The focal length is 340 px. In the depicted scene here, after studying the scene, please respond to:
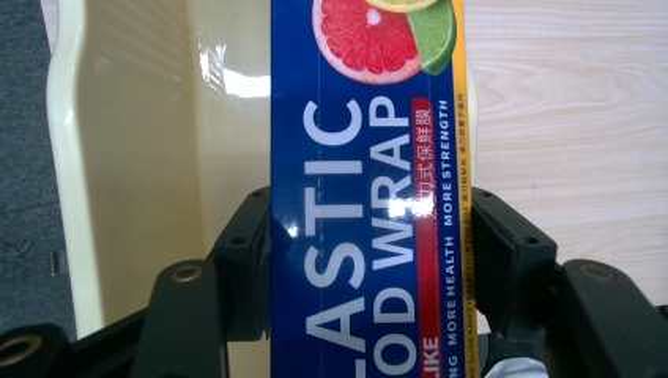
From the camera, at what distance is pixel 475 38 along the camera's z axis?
0.990 feet

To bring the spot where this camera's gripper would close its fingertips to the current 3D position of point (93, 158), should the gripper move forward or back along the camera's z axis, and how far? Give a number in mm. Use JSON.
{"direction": "forward", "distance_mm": 21}

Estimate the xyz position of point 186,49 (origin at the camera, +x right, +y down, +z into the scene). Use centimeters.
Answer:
(-11.2, -10.6, 25.8)

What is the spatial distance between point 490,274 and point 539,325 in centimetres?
1.4

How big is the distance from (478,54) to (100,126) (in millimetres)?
295

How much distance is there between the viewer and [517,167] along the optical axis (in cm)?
32.9

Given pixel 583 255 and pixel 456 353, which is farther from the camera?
pixel 583 255

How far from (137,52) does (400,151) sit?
0.164m

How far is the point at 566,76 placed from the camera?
12.68 inches

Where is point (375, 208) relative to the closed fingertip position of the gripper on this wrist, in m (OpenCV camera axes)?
(0.001, -0.003, -0.029)

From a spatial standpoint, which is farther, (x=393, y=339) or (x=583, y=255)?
(x=583, y=255)

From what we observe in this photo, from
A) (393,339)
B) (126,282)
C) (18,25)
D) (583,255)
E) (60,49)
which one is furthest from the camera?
(18,25)

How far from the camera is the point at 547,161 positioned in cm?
33.4

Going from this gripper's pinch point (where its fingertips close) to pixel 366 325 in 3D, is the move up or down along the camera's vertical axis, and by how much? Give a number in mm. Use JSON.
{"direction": "down", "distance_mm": 25}

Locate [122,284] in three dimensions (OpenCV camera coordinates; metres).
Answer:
(-0.095, 0.043, 0.153)

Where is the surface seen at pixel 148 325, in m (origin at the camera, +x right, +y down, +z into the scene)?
(-0.029, 0.022, 0.054)

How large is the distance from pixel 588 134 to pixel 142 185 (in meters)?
0.390

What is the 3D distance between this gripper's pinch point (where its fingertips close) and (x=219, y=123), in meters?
0.203

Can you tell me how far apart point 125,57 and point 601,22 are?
395 millimetres

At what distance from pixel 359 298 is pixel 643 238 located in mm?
438

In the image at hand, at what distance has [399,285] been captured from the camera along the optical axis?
8.3 centimetres

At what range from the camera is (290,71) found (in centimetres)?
8.6

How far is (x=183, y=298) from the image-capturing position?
60mm

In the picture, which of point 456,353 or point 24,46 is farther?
point 24,46

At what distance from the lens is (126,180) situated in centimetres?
16.1

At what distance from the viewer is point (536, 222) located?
0.343 m

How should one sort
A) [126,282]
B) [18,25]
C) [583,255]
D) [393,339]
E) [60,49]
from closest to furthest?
[393,339] < [60,49] < [126,282] < [583,255] < [18,25]
